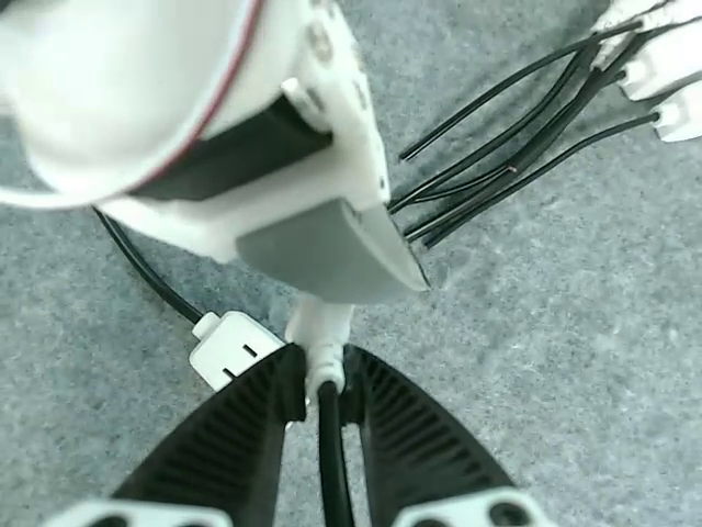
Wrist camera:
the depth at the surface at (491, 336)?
~0.224 meters.
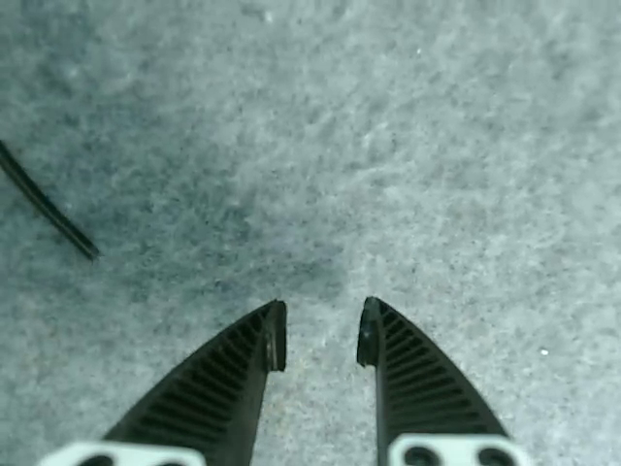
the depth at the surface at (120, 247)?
~0.134 meters.
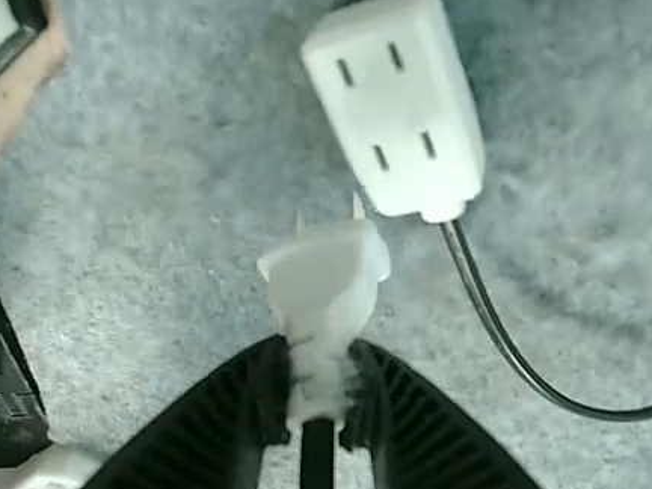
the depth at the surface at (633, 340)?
~0.201 meters.
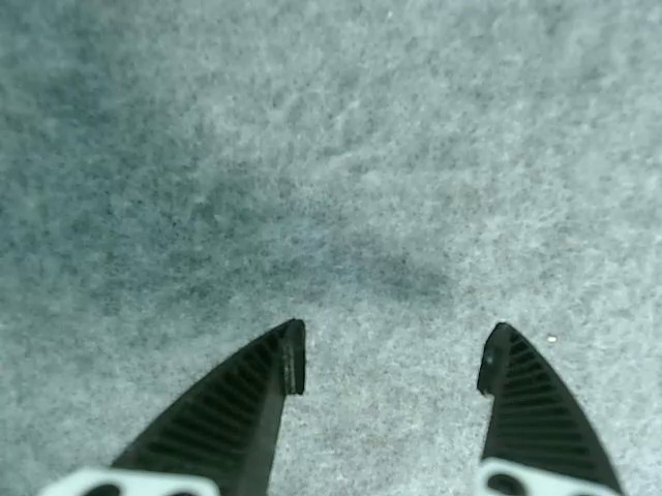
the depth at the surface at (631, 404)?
~0.143 meters.
